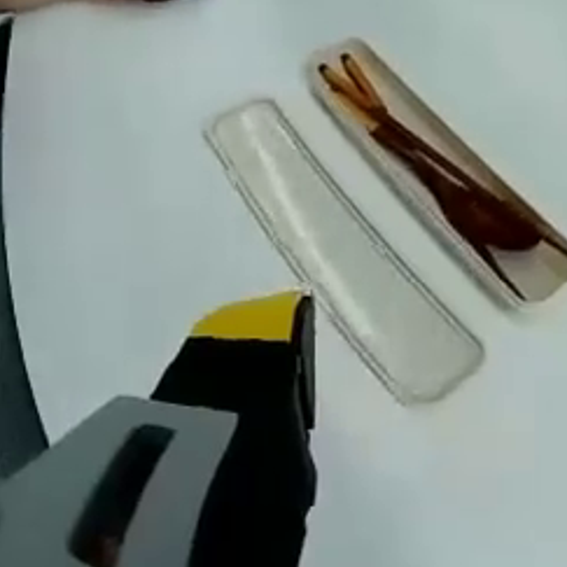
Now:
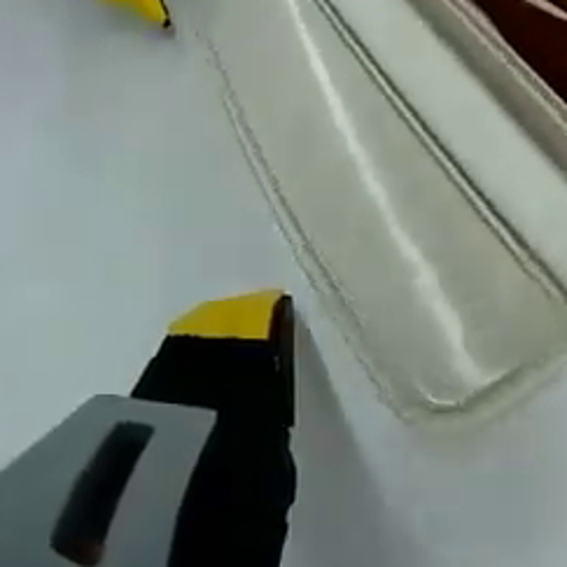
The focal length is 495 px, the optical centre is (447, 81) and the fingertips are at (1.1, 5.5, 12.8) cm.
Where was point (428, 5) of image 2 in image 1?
[388, 175]
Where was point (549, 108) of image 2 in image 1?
[465, 249]
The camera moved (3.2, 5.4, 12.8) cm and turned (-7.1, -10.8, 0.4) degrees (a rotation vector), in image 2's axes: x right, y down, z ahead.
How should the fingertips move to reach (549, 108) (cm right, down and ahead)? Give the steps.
In image 1: (465, 249)
Lens distortion: too large to triangulate
Estimated depth: about 14.5 cm
Right of the camera = (x - centre x) * depth / focal length = (549 - 447) * 14.5 / 495 = 3.0 cm
Down from the camera = (y - centre y) * depth / focal length = (108 - 81) * 14.5 / 495 = 0.8 cm
Offset = (right, down, depth) - fingertips = (3.0, 0.8, 14.5) - (1.1, 5.5, 12.8) = (1.9, -4.7, 1.7) cm
Between the fingers? no
